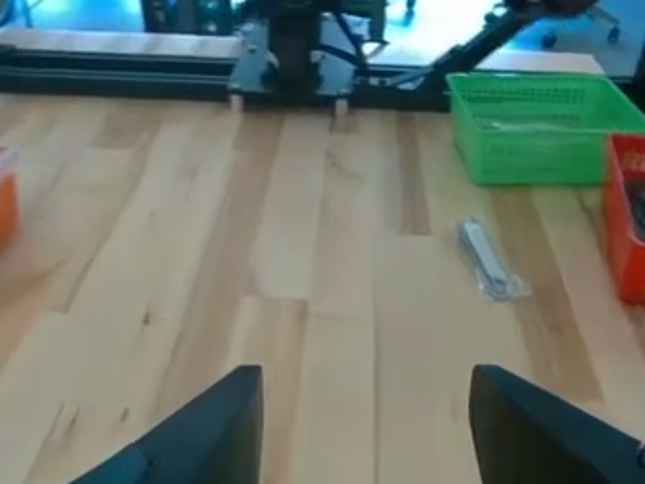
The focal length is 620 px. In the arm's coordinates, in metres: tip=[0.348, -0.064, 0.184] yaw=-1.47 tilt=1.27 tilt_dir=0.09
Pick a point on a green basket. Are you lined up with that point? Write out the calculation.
Green basket: at (534, 137)
Where the gripper would land if lowered vertically: below the picture
Error right in the picture ≈ 0.167 m
Error up in the picture ≈ 0.396 m
Picture right, in the arm's axes = (cos(yaw), sin(yaw)) = (cos(-1.47), sin(-1.47)) = (0.101, -0.995)
Picture up, in the arm's axes = (-sin(yaw), cos(yaw)) = (0.995, 0.101)
Move = error right × picture right + error up × picture up = 0.167 × (0.101, -0.995) + 0.396 × (0.995, 0.101) = (0.411, -0.126) m
Goal = tip + move = (0.348, -0.064) + (0.411, -0.126) = (0.759, -0.190) m
Distance to move = √(0.411² + (-0.126)²) = 0.430 m
Lined up (within 0.02 m)? 0.430 ≥ 0.02, so no
